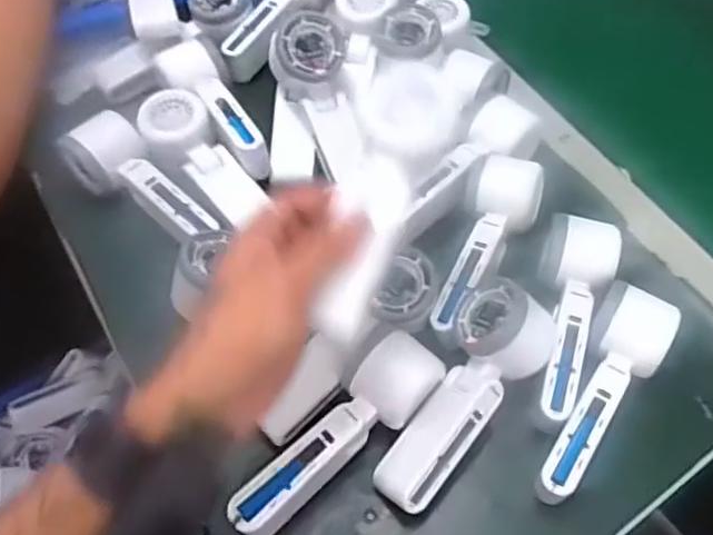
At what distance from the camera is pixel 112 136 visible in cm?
60.4

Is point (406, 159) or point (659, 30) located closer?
point (406, 159)

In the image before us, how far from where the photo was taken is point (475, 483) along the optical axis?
475 mm

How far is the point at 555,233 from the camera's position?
0.53m

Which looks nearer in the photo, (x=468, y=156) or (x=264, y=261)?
(x=264, y=261)

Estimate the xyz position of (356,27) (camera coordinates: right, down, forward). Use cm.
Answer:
(0.1, -21.6, 62.8)

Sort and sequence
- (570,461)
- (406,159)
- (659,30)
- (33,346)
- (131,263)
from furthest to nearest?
(33,346)
(659,30)
(131,263)
(406,159)
(570,461)

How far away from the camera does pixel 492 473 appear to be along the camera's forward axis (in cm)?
47.5

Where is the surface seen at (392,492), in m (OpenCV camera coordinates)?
(0.024, 0.145, 0.453)

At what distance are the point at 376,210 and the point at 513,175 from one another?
188mm

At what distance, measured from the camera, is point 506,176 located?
0.55 m

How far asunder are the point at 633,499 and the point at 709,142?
0.61 m

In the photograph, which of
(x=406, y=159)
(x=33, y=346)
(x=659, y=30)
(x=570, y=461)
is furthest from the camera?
(x=33, y=346)

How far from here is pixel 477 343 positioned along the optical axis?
0.47 m

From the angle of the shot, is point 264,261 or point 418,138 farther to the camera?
point 418,138

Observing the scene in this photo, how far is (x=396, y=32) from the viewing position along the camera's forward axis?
0.60 metres

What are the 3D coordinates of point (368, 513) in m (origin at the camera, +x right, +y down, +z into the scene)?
(0.009, 0.165, 0.474)

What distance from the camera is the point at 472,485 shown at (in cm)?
47.5

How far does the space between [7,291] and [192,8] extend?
0.50 m

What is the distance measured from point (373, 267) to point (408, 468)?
0.14 meters

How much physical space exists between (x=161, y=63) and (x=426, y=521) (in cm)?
43.9

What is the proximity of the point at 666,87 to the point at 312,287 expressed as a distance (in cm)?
72.0

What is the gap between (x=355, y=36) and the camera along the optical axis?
2.094 feet
